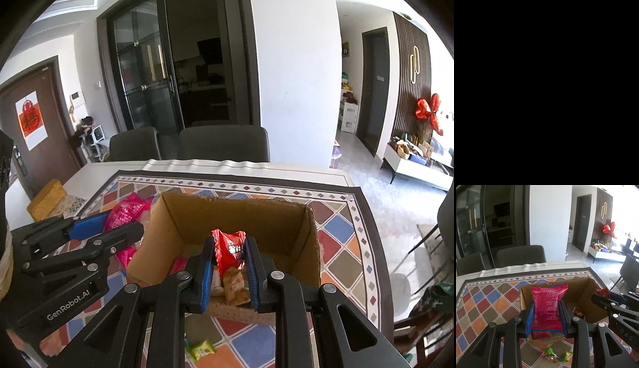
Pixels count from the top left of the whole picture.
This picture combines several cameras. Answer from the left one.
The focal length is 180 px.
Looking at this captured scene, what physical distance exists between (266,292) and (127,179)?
2.293 feet

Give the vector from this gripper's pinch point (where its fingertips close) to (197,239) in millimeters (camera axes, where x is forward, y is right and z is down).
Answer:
(206, -65, 51)

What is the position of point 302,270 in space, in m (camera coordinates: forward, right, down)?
(0.210, 0.101, 0.103)

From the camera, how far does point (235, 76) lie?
3.884ft

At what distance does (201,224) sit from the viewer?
0.970 ft

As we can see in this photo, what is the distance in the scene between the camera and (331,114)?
39.84 inches

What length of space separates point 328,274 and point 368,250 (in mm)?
126

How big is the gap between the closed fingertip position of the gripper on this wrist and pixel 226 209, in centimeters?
12.8

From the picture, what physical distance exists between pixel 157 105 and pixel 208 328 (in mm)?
1747

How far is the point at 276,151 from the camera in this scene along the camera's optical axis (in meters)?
1.33

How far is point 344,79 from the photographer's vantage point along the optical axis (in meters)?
2.42

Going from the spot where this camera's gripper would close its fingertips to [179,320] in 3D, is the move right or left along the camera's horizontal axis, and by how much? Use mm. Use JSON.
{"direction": "left", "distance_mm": 20}

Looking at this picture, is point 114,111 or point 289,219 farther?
point 114,111

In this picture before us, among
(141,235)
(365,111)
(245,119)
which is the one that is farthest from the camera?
(365,111)

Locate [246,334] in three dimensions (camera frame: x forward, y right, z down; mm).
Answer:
(215, 27, 226)

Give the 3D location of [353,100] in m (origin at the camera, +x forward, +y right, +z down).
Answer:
(2.277, 2.301, -1.762)

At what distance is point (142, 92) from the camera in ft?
4.43

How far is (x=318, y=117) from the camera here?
106.1cm

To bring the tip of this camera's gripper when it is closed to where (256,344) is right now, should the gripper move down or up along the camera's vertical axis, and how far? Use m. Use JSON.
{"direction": "down", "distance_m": 0.200}

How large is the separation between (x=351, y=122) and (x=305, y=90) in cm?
240.5

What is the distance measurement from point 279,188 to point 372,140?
111.92 inches

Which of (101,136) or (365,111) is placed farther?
(365,111)

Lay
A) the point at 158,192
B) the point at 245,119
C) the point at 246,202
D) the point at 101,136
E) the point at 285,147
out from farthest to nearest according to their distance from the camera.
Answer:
the point at 101,136
the point at 245,119
the point at 285,147
the point at 158,192
the point at 246,202

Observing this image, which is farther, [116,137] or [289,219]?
[116,137]

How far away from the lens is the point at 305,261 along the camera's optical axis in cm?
20.8

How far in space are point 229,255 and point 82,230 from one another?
130mm

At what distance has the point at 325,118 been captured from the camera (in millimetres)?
1048
